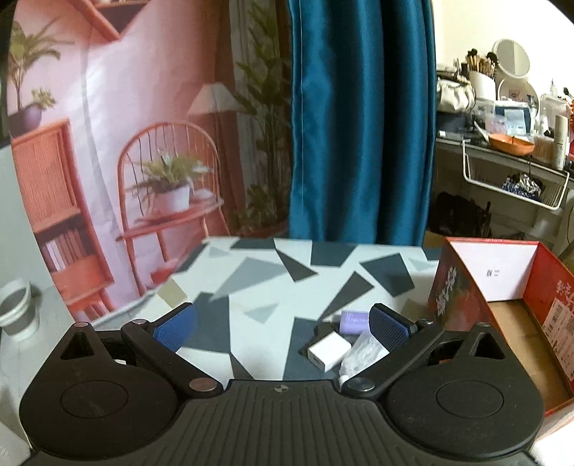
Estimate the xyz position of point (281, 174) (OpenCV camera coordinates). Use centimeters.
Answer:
(-0.5, -33.2, 129.1)

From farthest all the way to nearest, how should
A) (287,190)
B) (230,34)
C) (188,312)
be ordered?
(287,190), (230,34), (188,312)

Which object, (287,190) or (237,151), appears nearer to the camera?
(237,151)

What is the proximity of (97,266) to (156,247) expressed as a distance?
24.3 cm

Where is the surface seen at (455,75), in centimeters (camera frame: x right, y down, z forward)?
(57.7, -55.7, 62.3)

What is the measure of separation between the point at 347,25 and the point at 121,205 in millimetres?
836

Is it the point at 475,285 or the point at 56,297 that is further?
the point at 56,297

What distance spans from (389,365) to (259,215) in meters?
1.212

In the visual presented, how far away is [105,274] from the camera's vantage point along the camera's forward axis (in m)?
0.793

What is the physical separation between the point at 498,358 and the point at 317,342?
32.1 centimetres

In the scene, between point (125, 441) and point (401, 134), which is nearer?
point (125, 441)

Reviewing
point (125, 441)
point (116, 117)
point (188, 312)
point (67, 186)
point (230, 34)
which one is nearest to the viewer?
point (125, 441)

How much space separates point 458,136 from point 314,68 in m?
0.516

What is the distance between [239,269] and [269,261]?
66 mm

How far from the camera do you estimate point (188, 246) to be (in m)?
1.035

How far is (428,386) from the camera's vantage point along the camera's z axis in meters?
0.053

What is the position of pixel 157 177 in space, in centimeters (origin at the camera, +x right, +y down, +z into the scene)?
(-44.1, -22.7, 85.5)

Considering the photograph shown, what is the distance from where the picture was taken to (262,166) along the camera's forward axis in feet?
3.906

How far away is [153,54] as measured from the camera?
2.188 feet

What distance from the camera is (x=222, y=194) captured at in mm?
1081

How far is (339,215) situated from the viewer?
0.625m

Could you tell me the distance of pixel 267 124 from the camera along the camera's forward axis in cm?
113.7

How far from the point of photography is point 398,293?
0.455 meters
